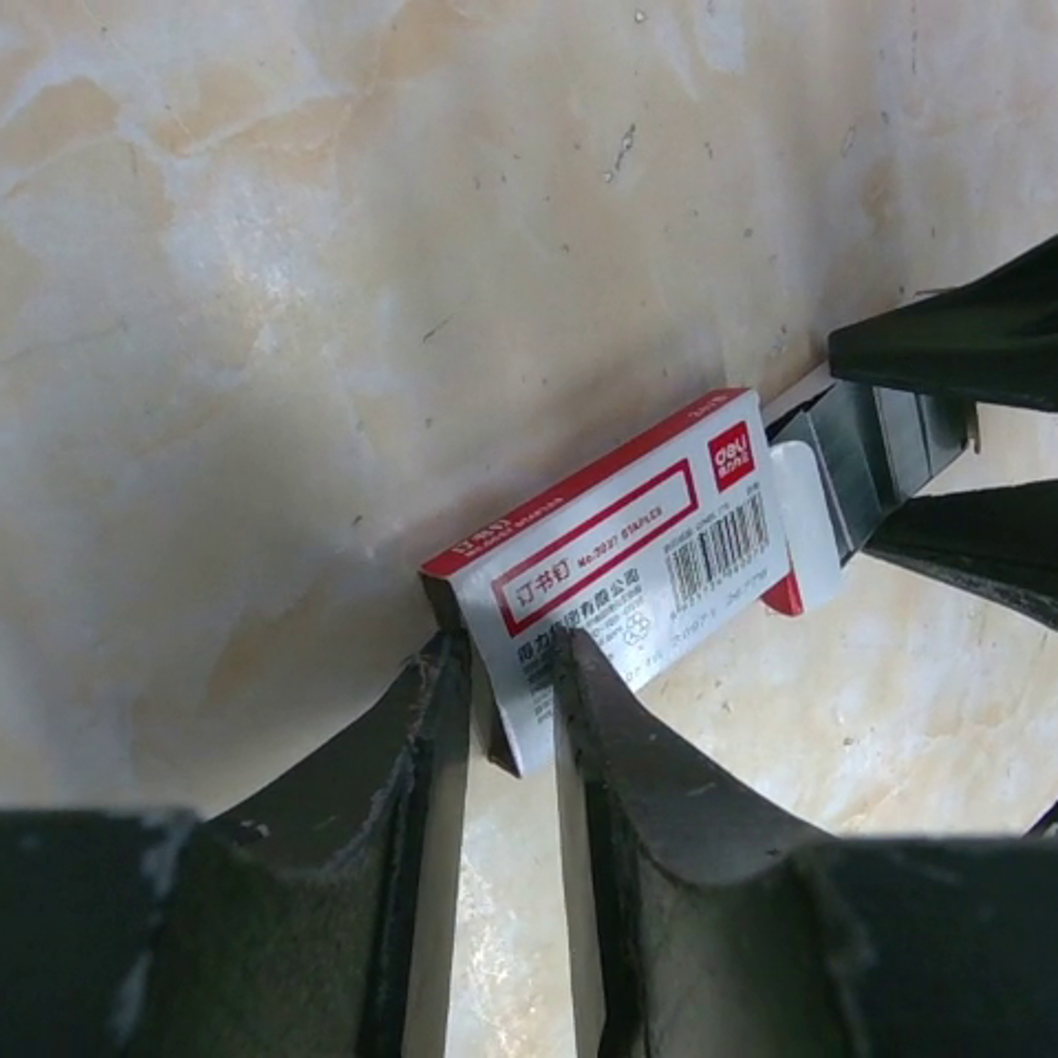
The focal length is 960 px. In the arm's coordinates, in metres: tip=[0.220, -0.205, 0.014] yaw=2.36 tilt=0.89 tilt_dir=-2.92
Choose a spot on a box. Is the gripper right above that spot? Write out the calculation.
Box: at (638, 552)
Spot straight below the gripper: (507, 652)
Offset right in the image ≈ 0.023 m
Offset up in the image ≈ 0.013 m
Image right, in the arm's axes = (cos(yaw), sin(yaw)) = (cos(2.36), sin(2.36)) = (-0.710, 0.704)
Image up, in the arm's axes = (-sin(yaw), cos(yaw)) = (-0.704, -0.710)
Move = offset right × image right + offset up × image up = 0.023 × (-0.710, 0.704) + 0.013 × (-0.704, -0.710) = (-0.025, 0.007) m
New position = tip + move = (0.220, -0.205) + (-0.025, 0.007) = (0.195, -0.198) m
Length of the move = √((-0.025)² + 0.007²) = 0.026 m
Lined up (within 0.02 m)? 0.026 ≥ 0.02, so no
